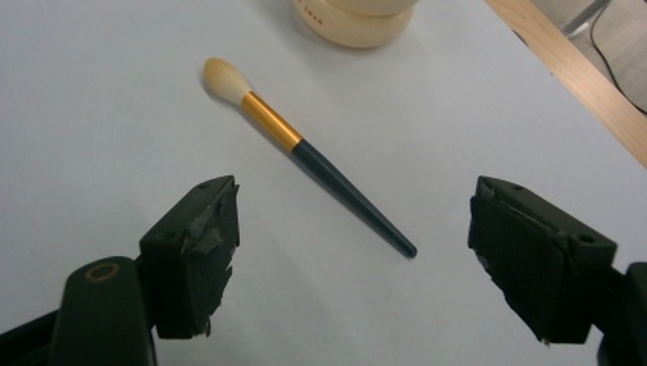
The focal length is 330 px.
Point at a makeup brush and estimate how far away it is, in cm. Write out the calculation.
Location: (225, 80)
Opposite edges: (204, 63), (391, 223)
Size in pixels = sqrt((391 - 204)**2 + (223 - 63)**2) = 246 px
Physical size ~ 15.9 cm
Distance from the camera = focal length * physical size / size in pixels = 330 * 15.9 / 246 = 21.3 cm
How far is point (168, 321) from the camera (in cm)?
7.0
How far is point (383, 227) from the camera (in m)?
0.211
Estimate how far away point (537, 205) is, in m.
0.078
